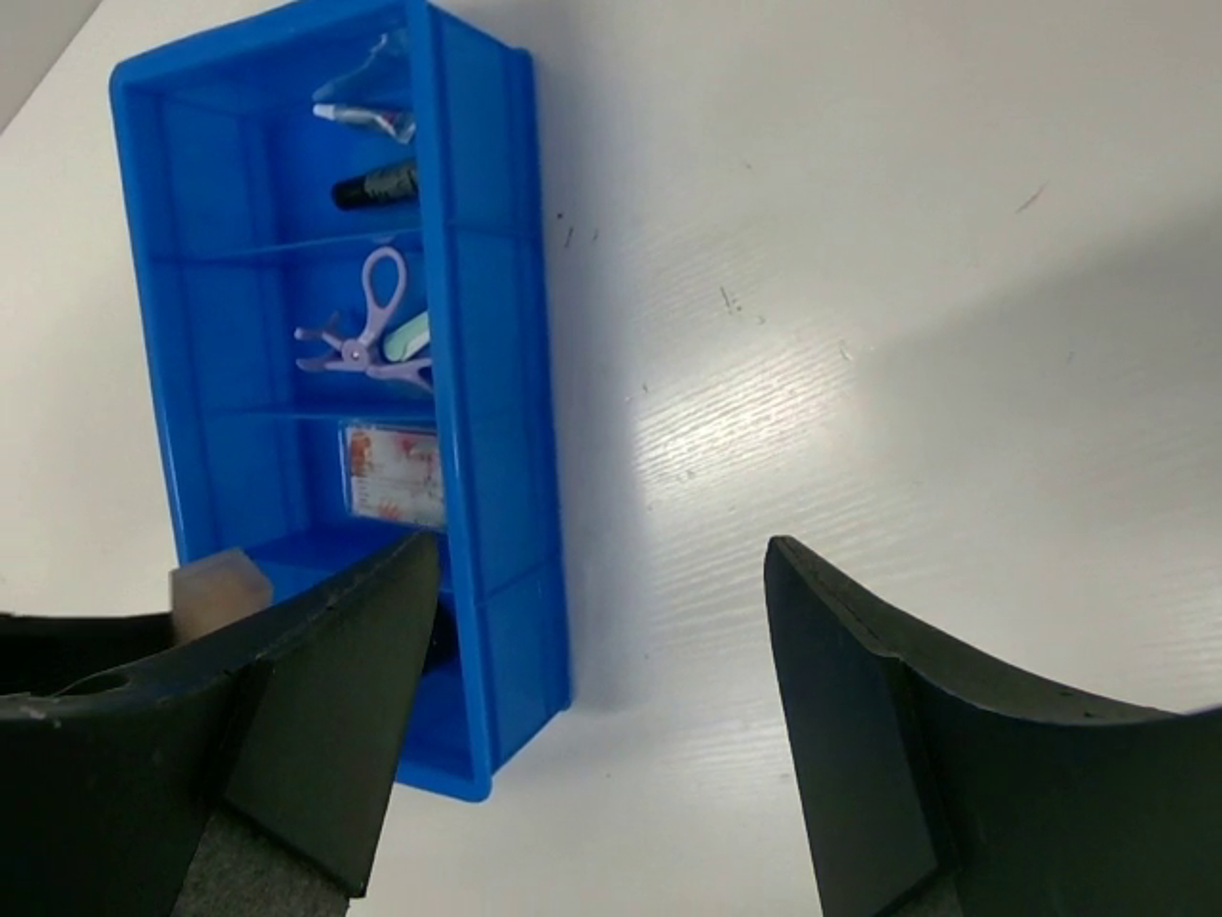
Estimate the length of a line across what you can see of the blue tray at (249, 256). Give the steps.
Physical size ~ 20.4 cm
Edges: (158, 414), (548, 390)
Apparent size = sqrt((548 - 158)**2 + (414 - 390)**2) = 391 px
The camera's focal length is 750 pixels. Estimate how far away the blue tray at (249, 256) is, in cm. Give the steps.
Depth = focal length * physical size / apparent size = 750 * 20.4 / 391 = 39.1 cm
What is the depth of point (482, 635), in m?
0.33
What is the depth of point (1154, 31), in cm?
25.0
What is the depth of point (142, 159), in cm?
36.6
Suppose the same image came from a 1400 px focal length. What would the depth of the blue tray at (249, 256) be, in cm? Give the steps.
Depth = focal length * physical size / apparent size = 1400 * 20.4 / 391 = 73.0 cm
